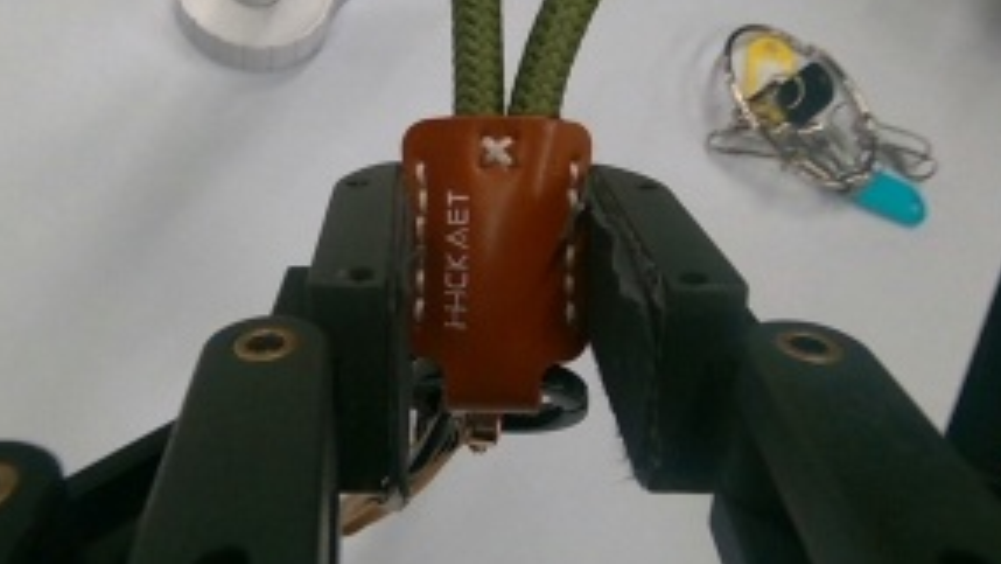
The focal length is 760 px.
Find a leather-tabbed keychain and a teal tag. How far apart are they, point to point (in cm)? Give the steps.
Leather-tabbed keychain: pixel (491, 166), depth: about 9.3 cm
Teal tag: pixel (887, 197), depth: about 34.7 cm
Offset in the image plane: about 19.6 cm
Depth offset = 34.7 - 9.3 = 25.4 cm
Distance = sqrt(offset in the image plane^2 + depth offset^2) = sqrt(19.6^2 + 25.4^2) = 32.1 cm
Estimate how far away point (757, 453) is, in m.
0.073
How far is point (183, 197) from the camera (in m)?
0.263
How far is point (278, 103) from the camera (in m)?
0.284
